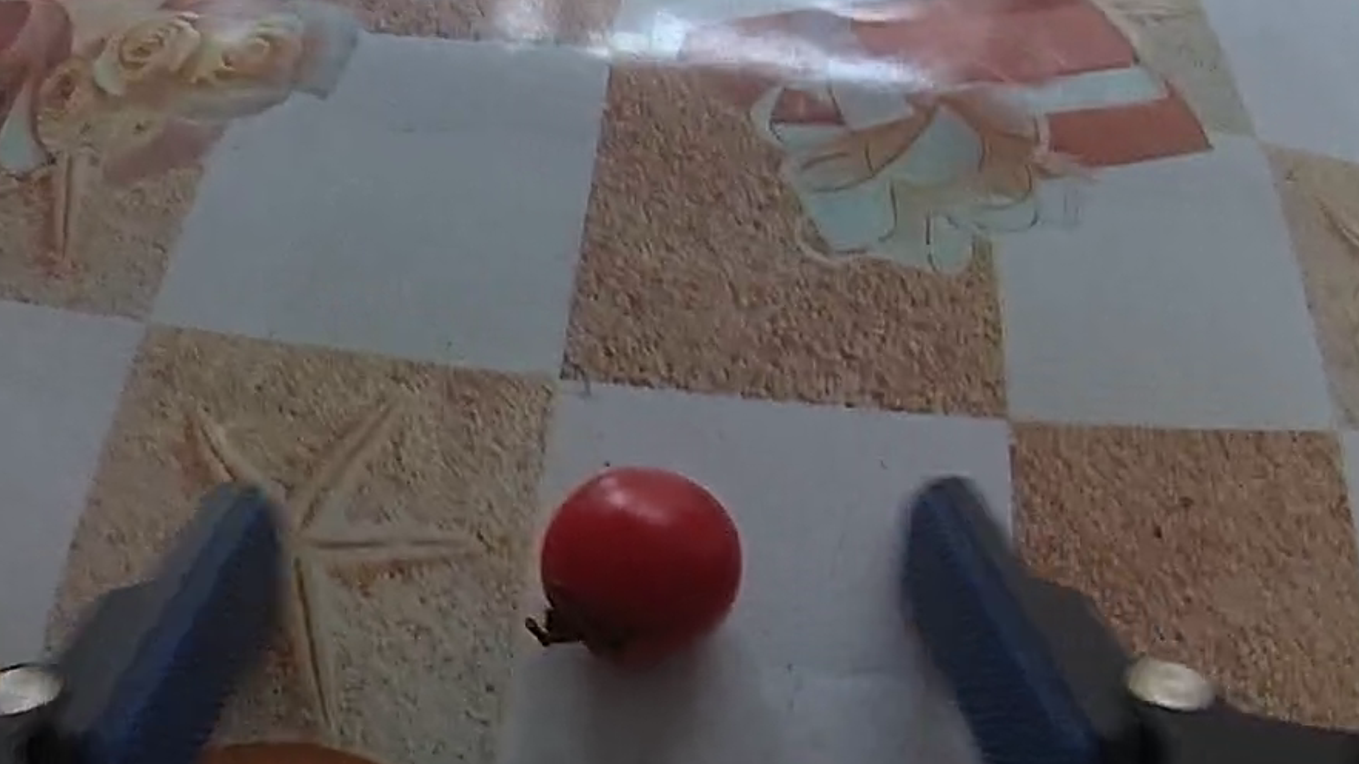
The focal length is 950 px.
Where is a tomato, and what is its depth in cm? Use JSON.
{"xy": [640, 562], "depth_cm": 9.8}
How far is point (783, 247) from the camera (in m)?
0.144
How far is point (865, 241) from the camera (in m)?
0.144
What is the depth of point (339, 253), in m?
0.144
